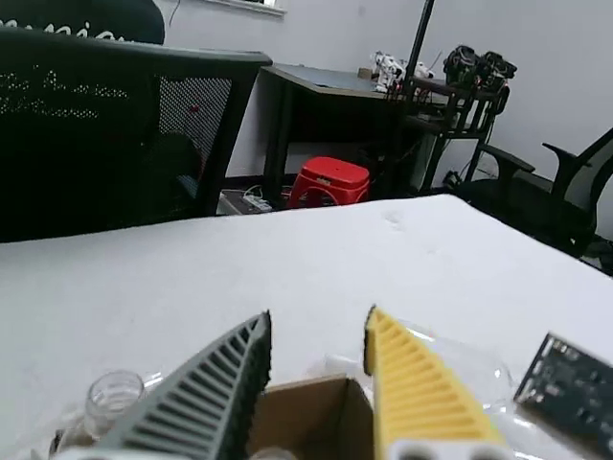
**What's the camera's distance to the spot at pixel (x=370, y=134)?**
Estimated at 233.8 cm.

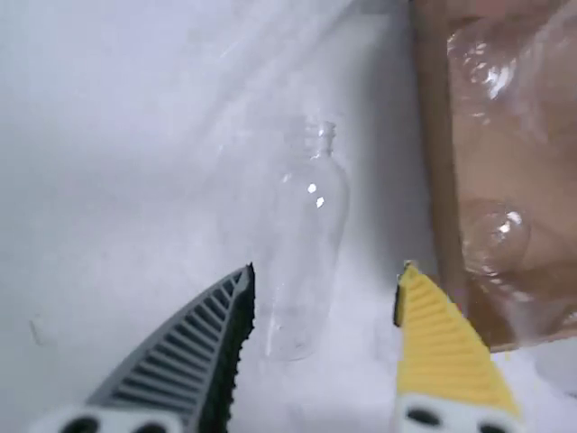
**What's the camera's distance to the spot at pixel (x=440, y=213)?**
Estimated at 19.3 cm.

